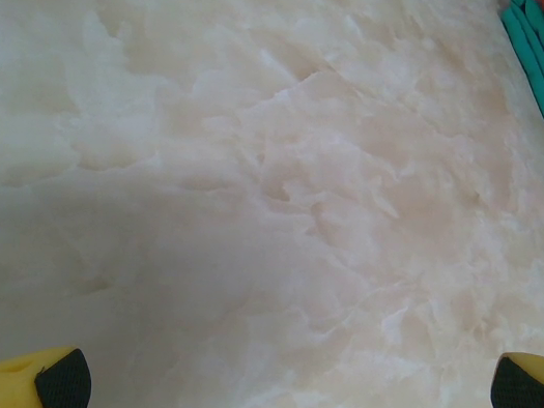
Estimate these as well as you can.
Between pixel (421, 281) and pixel (313, 323), the one lying at greater depth is pixel (421, 281).
Looking at pixel (93, 22) and pixel (409, 114), what sits nearer the lens is pixel (93, 22).
Looking through the camera, pixel (192, 304) is about 14.8 cm away.
Comparing how far pixel (491, 359) and pixel (514, 44) are from the camera, the nearer is pixel (491, 359).
The vector from pixel (93, 22) to pixel (192, 304) has a length of 12.4 cm.
The distance from pixel (491, 359) to pixel (313, 323) is 11.7 cm.
